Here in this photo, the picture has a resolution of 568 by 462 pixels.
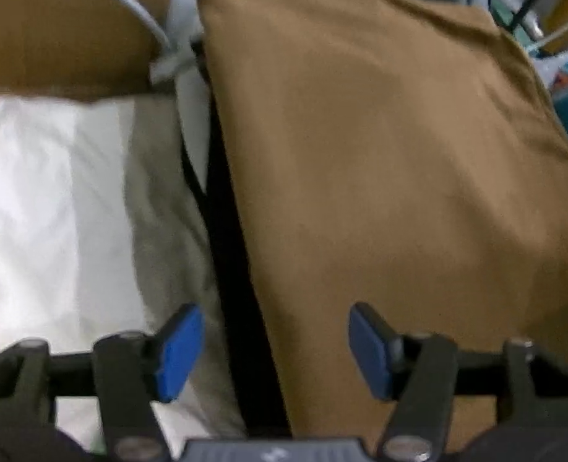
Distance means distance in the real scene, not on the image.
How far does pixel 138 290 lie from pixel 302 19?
198 millimetres

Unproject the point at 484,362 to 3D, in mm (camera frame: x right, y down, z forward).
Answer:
(46, 31, 94)

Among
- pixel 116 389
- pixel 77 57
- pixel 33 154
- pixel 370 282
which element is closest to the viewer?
pixel 116 389

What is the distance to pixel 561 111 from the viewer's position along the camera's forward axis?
339mm

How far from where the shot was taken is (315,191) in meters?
0.210

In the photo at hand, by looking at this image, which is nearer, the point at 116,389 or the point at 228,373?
the point at 116,389

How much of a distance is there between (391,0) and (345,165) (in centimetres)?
17.1

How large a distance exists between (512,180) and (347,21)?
14.9 cm

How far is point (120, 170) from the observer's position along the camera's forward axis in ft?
0.971

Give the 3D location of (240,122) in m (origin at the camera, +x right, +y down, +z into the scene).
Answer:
(-0.021, -0.053, 0.216)

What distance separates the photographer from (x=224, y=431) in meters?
0.232

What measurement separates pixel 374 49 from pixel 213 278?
0.180m

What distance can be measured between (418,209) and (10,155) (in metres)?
0.258

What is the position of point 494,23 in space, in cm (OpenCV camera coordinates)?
(18.8, -18.0, 33.9)

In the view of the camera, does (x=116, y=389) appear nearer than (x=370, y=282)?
Yes

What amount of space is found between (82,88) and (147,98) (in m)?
0.066

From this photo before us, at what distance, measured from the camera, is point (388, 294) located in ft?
0.692

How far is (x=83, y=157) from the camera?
11.22 inches

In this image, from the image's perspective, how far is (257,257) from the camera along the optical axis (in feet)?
0.650

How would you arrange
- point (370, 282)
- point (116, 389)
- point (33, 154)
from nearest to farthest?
1. point (116, 389)
2. point (370, 282)
3. point (33, 154)

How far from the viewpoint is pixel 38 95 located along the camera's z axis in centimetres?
33.0

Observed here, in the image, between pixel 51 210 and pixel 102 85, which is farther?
pixel 102 85

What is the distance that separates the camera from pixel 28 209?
25.2 centimetres
